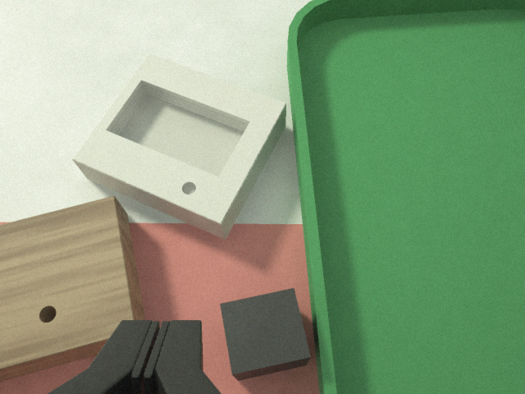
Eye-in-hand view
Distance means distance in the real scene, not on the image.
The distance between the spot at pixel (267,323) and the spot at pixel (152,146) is 153mm.
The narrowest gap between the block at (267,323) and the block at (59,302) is 48mm.
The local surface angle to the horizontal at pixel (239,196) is 88 deg.
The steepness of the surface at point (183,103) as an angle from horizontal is 90 deg.
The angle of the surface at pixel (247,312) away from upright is 90 deg.
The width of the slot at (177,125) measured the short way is 46mm.
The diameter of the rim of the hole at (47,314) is 9mm.
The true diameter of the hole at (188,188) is 9mm.
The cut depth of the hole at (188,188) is 4mm.
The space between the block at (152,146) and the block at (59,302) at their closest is 11mm.
